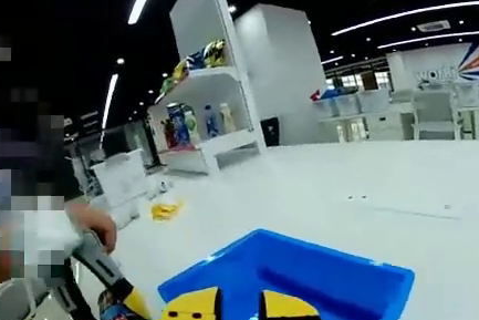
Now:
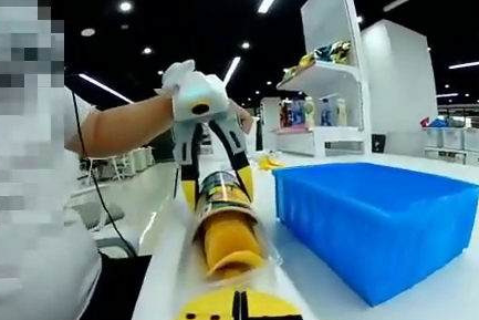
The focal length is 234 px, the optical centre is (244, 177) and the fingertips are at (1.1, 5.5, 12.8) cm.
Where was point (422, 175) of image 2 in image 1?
[340, 261]
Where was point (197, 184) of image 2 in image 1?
out of view
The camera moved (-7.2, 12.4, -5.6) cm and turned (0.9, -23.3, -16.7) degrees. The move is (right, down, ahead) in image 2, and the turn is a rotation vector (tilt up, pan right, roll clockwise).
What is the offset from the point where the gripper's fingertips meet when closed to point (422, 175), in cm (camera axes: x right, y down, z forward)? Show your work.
Match in image 1: (340, 261)
Lens distortion: too large to triangulate
Estimated depth ≈ 23.0 cm
Right of the camera ≈ 22.1 cm
Down from the camera ≈ -0.3 cm
From the fingertips = (right, down, depth) - fingertips = (22.1, -0.3, 23.0) - (1.1, 5.5, 12.8) = (21.0, -5.8, 10.2) cm
Would the fingertips close on that exact spot? no
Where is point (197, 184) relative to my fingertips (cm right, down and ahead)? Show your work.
Match in image 1: out of view, so can't triangulate
Estimated depth ≈ 32.3 cm
Right of the camera = (x - centre x) · depth / focal length = (197 - 244) · 32.3 / 234 = -6.5 cm
Down from the camera = (y - centre y) · depth / focal length = (184 - 177) · 32.3 / 234 = 1.0 cm
From the fingertips = (right, down, depth) - fingertips = (-6.5, 1.0, 32.3) - (1.1, 5.5, 12.8) = (-7.6, -4.5, 19.5) cm
Would the fingertips close on that exact spot? no
